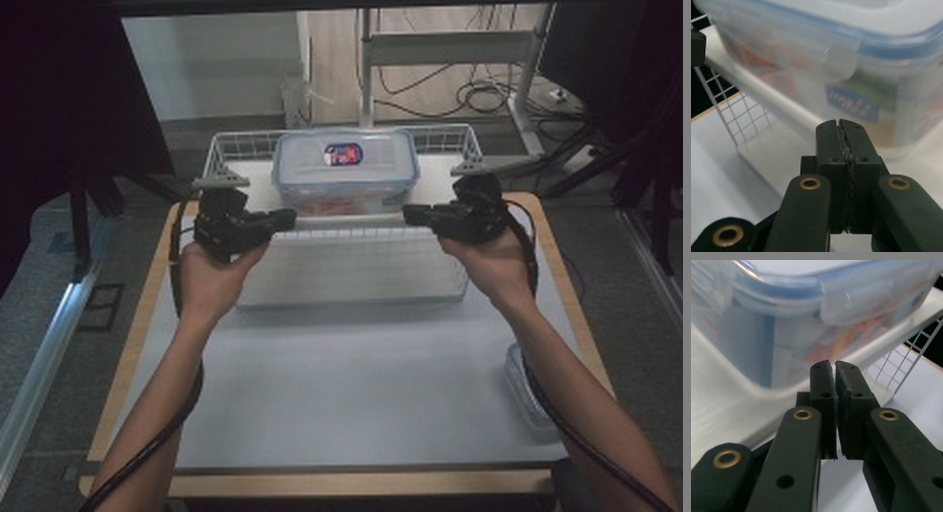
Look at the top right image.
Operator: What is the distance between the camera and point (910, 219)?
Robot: The depth is 2.3 inches.
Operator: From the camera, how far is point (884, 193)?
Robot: Its depth is about 2.7 inches.
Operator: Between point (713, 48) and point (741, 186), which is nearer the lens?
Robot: Going with point (713, 48).
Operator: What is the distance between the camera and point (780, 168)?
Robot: 15.0 inches from the camera.
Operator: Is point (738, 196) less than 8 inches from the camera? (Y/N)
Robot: N.
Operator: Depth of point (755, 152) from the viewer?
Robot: I'd estimate 16.1 inches.
